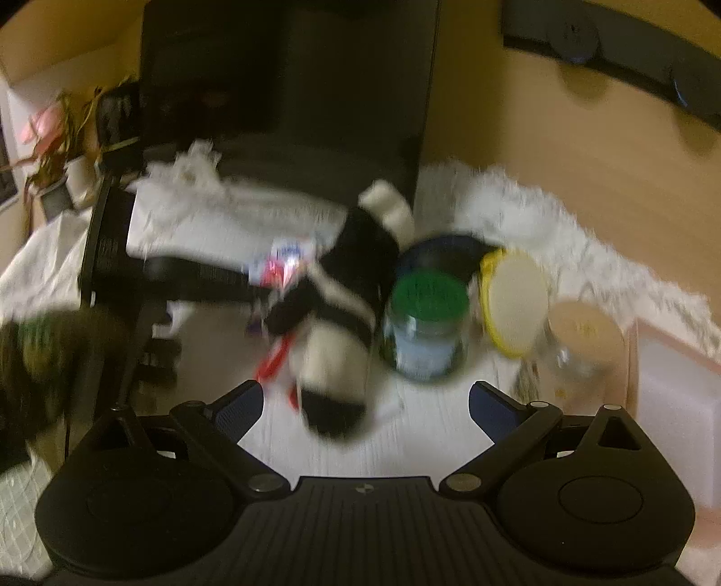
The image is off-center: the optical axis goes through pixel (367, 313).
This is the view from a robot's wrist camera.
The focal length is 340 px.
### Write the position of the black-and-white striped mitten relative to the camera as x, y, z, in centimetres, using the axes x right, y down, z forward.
[-1.8, -1.3, 25.4]

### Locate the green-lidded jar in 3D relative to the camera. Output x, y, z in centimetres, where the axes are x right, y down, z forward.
[4.5, 1.1, 25.5]

